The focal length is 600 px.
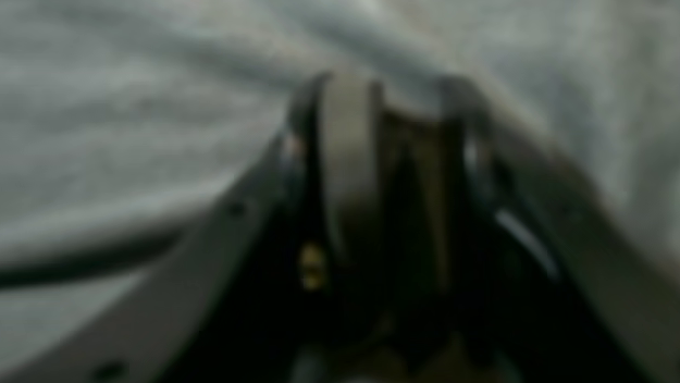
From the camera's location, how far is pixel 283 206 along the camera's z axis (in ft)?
0.29

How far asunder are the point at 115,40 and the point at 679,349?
0.405 feet

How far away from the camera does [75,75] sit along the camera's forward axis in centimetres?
13.6

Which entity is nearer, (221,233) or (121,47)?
(221,233)

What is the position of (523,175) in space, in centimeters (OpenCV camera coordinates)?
(2.8, -0.2, 8.7)

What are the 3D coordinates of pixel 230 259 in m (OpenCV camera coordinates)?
(-0.013, 0.008, 0.077)

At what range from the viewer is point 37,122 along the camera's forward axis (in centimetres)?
13.5

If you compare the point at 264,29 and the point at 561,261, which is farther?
the point at 264,29

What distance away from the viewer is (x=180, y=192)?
0.13m

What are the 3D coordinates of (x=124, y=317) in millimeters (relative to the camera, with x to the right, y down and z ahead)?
(-23, 14, 69)

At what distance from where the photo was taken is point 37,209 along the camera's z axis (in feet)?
0.44

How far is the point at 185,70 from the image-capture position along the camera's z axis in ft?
0.43

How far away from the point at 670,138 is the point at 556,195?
46 mm

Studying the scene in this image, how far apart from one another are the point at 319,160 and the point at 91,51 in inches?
2.73

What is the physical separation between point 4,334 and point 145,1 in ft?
0.24

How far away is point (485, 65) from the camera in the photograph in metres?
0.12

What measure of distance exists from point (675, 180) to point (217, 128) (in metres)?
0.09

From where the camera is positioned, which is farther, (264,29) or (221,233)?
(264,29)

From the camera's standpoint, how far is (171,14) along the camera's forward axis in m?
0.13

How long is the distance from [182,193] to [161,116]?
1.7 centimetres

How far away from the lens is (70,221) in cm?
13.1
